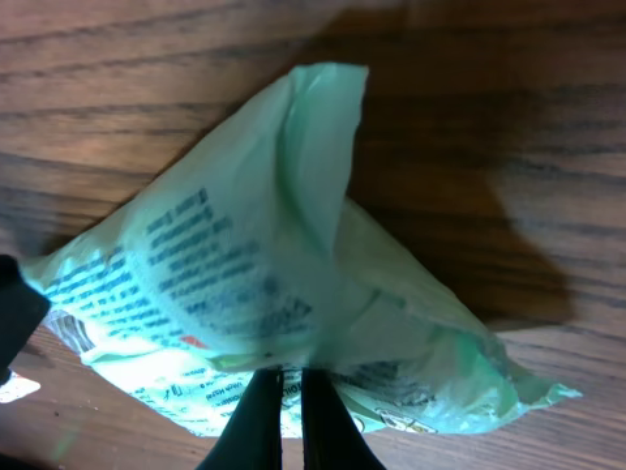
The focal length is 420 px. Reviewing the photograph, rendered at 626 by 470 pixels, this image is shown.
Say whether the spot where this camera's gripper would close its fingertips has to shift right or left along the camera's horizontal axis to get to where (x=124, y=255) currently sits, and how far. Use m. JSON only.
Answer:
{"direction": "left", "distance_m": 0.031}

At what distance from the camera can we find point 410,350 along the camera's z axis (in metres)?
0.068

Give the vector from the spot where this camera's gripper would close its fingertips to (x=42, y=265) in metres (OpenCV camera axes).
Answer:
(-0.068, -0.027, 0.013)

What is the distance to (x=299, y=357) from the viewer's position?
0.070 metres

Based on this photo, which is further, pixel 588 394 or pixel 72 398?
pixel 72 398

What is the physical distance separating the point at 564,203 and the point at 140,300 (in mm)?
74

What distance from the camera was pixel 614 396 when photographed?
0.095 meters

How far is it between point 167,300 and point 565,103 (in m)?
0.067

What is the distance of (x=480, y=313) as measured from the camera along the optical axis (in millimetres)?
90

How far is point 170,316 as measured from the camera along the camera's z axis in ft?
0.239

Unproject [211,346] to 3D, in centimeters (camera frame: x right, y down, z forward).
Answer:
(-1.7, 1.9, 7.2)

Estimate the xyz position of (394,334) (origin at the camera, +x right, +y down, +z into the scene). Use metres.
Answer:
(0.013, 0.016, 0.067)

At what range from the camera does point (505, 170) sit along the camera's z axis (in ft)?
0.218

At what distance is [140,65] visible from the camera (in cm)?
7.1

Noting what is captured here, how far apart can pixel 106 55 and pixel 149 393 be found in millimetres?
84

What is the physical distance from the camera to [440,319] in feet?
0.220

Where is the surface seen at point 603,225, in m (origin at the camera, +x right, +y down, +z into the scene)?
(0.047, -0.002, 0.068)

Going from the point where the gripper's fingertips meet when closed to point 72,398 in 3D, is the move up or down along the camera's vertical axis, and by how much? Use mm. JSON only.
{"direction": "down", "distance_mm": 49}

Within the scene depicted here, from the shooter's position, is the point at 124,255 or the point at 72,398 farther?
the point at 72,398

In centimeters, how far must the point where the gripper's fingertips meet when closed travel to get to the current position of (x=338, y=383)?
2.1

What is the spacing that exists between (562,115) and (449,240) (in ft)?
0.093

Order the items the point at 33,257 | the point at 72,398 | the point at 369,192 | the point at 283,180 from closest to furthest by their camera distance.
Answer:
the point at 283,180 < the point at 369,192 < the point at 33,257 < the point at 72,398

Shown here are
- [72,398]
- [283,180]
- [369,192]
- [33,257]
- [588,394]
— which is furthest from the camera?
[72,398]

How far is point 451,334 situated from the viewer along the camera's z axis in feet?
0.227

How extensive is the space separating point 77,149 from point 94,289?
30mm

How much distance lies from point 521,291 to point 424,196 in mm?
29
